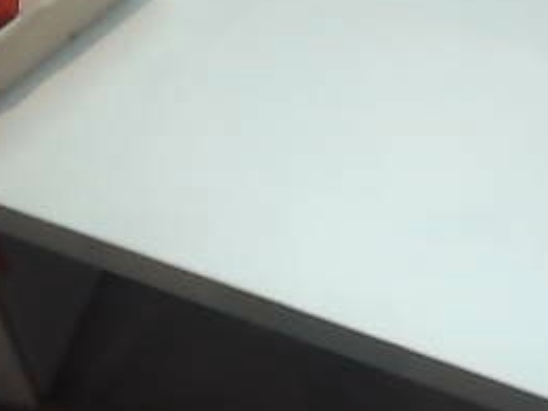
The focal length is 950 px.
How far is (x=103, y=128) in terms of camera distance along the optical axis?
0.516 meters

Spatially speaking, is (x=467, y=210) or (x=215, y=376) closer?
(x=467, y=210)

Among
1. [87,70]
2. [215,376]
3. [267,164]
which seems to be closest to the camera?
[267,164]

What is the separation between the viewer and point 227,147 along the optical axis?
50.5 cm

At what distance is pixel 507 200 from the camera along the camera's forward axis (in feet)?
1.564

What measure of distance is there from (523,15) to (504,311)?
221 mm

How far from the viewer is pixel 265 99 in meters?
0.529

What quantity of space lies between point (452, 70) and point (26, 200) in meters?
0.243

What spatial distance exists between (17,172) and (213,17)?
0.507 ft

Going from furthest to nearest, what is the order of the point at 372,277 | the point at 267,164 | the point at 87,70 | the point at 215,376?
the point at 215,376 > the point at 87,70 > the point at 267,164 > the point at 372,277

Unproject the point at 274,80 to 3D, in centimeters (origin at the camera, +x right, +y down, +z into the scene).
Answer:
(0.0, -7.0, 53.9)

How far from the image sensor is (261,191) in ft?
1.588

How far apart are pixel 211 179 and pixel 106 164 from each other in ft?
0.179

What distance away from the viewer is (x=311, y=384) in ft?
4.101

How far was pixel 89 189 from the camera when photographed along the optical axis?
48.8 cm

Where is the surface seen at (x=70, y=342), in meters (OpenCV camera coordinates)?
(-0.268, 0.182, 1.282)

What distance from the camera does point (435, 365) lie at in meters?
0.421

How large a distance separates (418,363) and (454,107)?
0.162 metres

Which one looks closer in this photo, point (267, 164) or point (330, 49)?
point (267, 164)

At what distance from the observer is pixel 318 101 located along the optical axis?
0.527 metres

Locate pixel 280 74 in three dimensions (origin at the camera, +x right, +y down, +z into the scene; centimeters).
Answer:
(0.4, -7.4, 54.2)

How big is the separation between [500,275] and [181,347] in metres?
0.896
